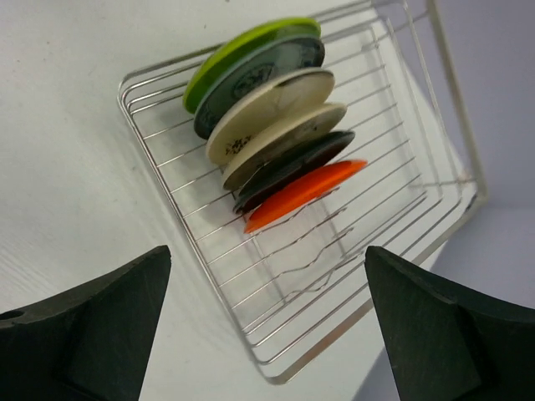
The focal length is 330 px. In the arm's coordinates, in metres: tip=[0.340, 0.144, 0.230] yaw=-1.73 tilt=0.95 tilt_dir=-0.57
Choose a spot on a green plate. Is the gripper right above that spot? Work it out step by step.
Green plate: at (251, 46)
Going straight down, the gripper lands at: (160, 225)
Gap right in the picture ~ 0.041 m
Gap up in the picture ~ 0.145 m
Picture right, in the arm's axes = (cos(yaw), sin(yaw)) = (cos(-1.73), sin(-1.73)) = (-0.159, -0.987)
Picture up, in the arm's axes = (-sin(yaw), cos(yaw)) = (0.987, -0.159)
Move = gap right * picture right + gap up * picture up = 0.041 * (-0.159, -0.987) + 0.145 * (0.987, -0.159) = (0.137, -0.064) m
New position = tip + move = (0.340, 0.144) + (0.137, -0.064) = (0.477, 0.080) m
Length of the move = sqrt(0.137**2 + (-0.064)**2) = 0.151 m
Lined up (within 0.02 m)? 0.151 >= 0.02, so no
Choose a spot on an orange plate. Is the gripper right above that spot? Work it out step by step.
Orange plate: at (305, 194)
Going straight down, the gripper lands at: (160, 225)
Gap right in the picture ~ 0.095 m
Gap up in the picture ~ 0.031 m
Picture right, in the arm's axes = (cos(yaw), sin(yaw)) = (cos(-1.73), sin(-1.73)) = (-0.159, -0.987)
Picture up, in the arm's axes = (-sin(yaw), cos(yaw)) = (0.987, -0.159)
Move = gap right * picture right + gap up * picture up = 0.095 * (-0.159, -0.987) + 0.031 * (0.987, -0.159) = (0.015, -0.099) m
New position = tip + move = (0.340, 0.144) + (0.015, -0.099) = (0.355, 0.045) m
Length of the move = sqrt(0.015**2 + (-0.099)**2) = 0.100 m
Lined up (within 0.02 m)? 0.100 >= 0.02, so no
